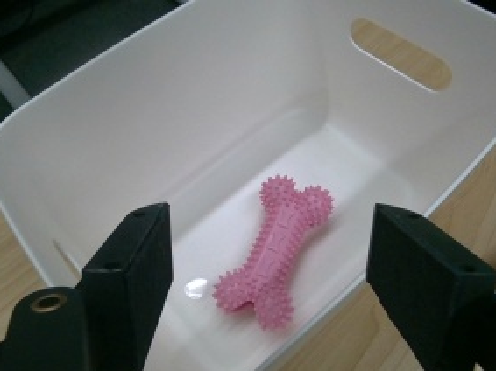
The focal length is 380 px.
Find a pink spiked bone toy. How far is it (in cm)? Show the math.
Location: (298, 209)
Edges: (252, 305), (295, 190)
Span in the image = √((295 - 252)² + (305 - 190)²) = 123 px
Physical span ≈ 9.2 cm
Depth = focal length · physical span / span in the image = 380 · 9.2 / 123 = 28.4 cm
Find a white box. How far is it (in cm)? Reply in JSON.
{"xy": [239, 95], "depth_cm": 31.4}
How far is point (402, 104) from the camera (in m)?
0.285
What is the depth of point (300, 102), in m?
0.354
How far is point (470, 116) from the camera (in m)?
0.246
